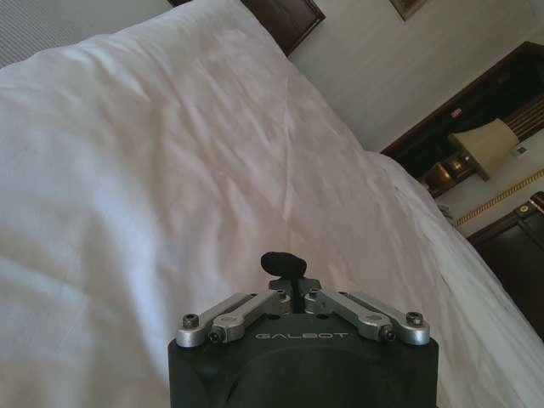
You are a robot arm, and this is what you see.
Which object lies further away from the lens, the surface at (431, 182) or the surface at (522, 77)?
the surface at (522, 77)

the depth at the surface at (10, 140)?
0.21m

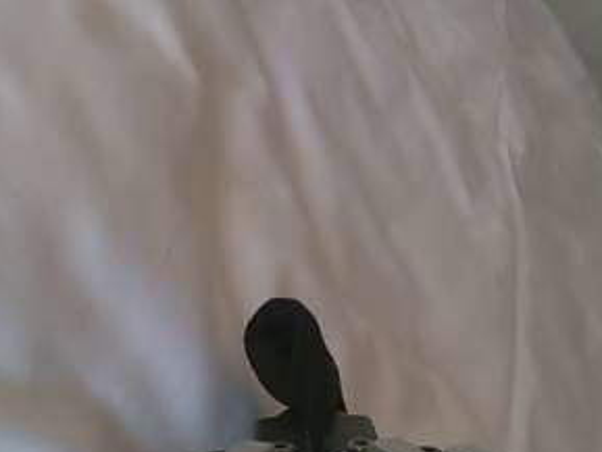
Which object lies further away from the lens, the surface at (392, 303) or the surface at (525, 303)?
the surface at (525, 303)

the depth at the surface at (40, 325)?
0.19m

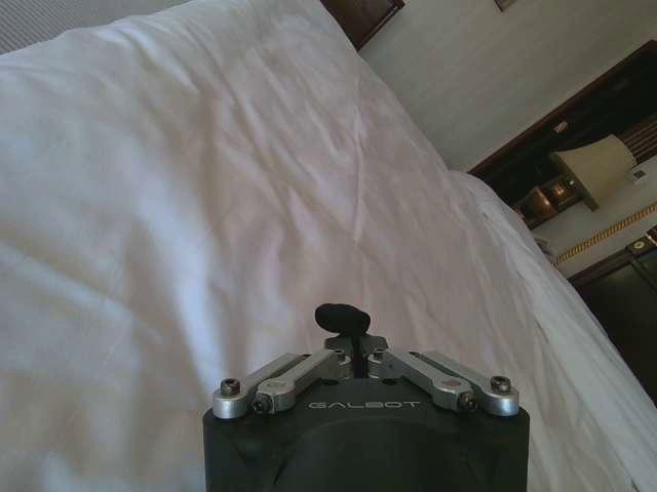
Which object lies further away from the lens, the surface at (50, 321) or the surface at (604, 233)?
the surface at (604, 233)

the depth at the surface at (94, 257)?
0.20m

